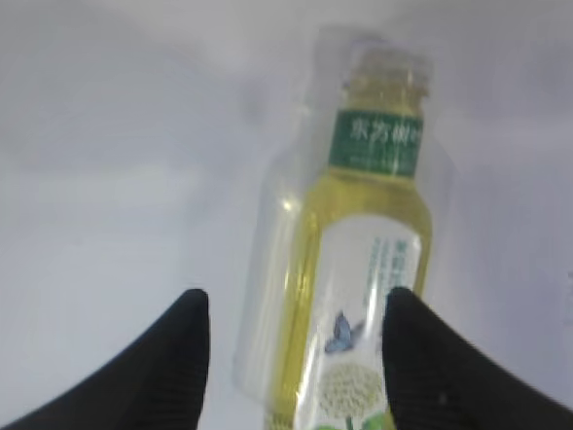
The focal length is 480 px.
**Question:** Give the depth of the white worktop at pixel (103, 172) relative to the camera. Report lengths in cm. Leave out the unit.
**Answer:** 24.5

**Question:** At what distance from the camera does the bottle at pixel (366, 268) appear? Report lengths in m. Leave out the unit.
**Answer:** 0.200

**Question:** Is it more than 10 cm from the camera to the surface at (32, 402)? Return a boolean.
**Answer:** true

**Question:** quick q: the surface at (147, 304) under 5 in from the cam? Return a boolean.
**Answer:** false

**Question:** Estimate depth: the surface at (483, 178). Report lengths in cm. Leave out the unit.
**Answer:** 26.0

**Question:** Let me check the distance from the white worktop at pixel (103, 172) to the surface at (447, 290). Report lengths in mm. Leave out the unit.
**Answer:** 195

